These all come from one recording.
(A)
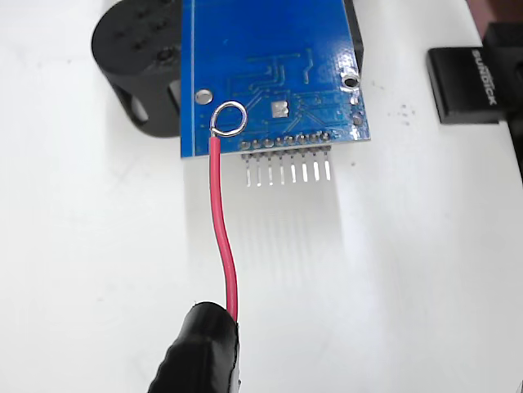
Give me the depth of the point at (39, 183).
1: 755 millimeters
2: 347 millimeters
2
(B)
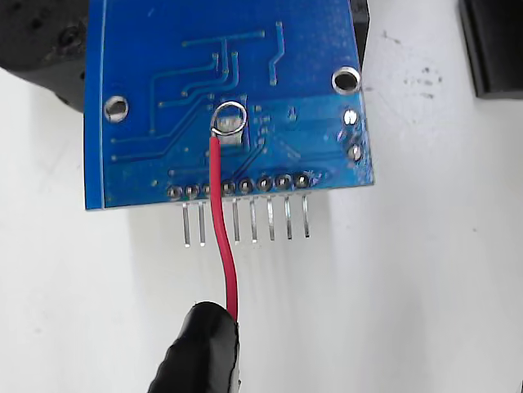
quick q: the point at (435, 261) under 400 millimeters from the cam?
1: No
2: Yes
2
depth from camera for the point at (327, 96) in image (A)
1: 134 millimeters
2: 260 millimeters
2
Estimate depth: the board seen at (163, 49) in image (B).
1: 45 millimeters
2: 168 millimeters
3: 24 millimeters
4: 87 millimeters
2
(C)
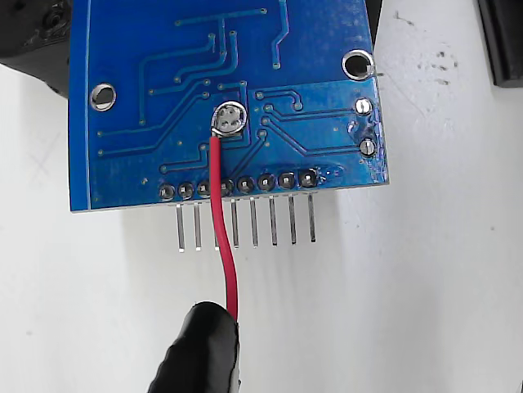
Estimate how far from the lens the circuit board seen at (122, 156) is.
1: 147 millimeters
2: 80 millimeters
1
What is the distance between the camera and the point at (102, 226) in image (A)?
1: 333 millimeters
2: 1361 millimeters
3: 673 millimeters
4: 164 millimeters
1
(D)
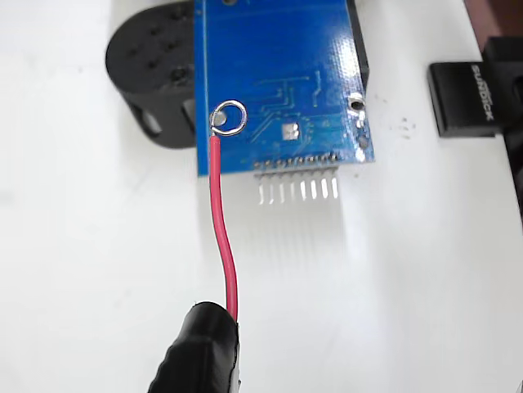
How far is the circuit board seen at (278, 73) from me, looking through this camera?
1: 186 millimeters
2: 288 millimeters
2
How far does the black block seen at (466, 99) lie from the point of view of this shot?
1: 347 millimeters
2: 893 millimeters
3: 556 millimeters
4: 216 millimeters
1
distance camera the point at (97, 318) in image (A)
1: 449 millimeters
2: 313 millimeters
2
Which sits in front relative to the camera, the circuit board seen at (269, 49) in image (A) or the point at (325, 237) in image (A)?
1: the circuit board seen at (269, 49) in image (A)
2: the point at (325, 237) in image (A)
1
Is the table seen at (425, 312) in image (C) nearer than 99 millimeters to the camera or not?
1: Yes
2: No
2
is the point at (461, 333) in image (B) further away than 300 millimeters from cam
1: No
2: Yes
1
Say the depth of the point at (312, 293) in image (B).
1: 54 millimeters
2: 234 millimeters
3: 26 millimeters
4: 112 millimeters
2
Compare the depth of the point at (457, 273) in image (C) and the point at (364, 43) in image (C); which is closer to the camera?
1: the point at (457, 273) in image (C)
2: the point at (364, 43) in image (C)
2
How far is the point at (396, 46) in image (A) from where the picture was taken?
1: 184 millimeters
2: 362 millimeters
2
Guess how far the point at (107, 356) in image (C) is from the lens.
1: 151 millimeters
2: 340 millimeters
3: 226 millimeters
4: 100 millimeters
3
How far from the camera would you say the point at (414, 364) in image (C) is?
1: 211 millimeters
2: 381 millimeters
1
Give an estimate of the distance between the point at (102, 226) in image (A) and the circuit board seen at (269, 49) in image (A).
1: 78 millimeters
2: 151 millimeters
2
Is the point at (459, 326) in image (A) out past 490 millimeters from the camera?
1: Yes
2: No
2
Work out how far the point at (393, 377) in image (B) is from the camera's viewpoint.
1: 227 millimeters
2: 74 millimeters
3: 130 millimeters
1
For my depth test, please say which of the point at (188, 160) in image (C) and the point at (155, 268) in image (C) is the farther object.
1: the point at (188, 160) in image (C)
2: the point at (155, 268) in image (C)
2
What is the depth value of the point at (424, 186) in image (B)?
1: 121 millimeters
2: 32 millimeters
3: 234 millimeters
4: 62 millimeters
3
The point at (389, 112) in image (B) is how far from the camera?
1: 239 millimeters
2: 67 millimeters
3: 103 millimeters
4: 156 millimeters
1
